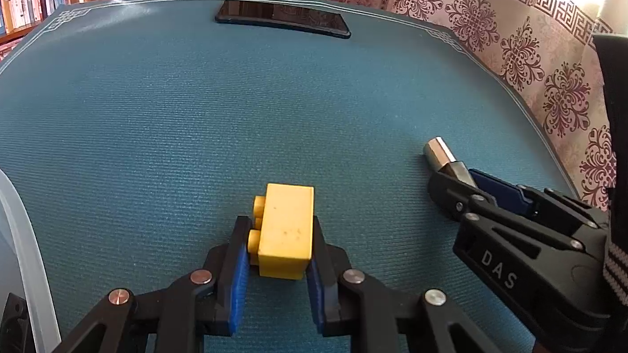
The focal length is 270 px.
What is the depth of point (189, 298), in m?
0.07
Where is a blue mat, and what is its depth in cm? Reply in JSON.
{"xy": [174, 117], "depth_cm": 17.4}
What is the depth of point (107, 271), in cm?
10.1
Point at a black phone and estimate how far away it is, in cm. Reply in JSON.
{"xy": [282, 17], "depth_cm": 30.2}
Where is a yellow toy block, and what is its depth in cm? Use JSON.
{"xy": [286, 229], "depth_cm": 9.8}
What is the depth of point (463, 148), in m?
0.19
